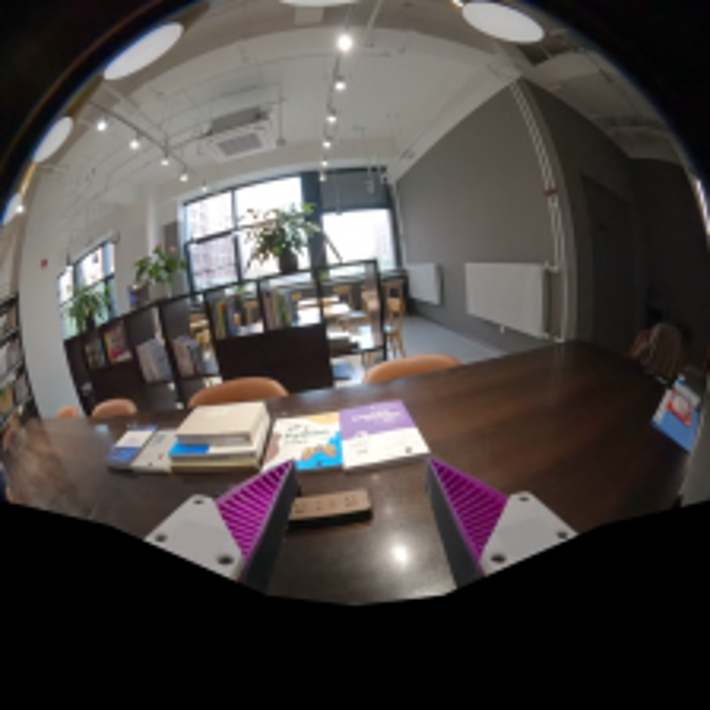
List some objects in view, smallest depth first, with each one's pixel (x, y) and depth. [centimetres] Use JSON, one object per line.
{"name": "brown power strip", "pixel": [353, 505], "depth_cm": 43.9}
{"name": "blue and white book", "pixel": [182, 451], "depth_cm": 59.3}
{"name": "thick beige book", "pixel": [239, 423], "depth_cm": 64.9}
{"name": "purple and white book", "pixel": [385, 432], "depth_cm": 67.4}
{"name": "orange chair", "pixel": [242, 388], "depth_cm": 105.2}
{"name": "orange chair", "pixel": [410, 366], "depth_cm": 108.1}
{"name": "green potted plant", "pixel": [283, 232], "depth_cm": 166.9}
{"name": "black bookshelf", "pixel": [277, 328], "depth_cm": 171.1}
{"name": "green potted plant", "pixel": [160, 267], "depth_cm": 174.4}
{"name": "white radiator", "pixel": [515, 296], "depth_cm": 260.0}
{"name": "white radiator", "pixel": [423, 280], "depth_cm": 513.0}

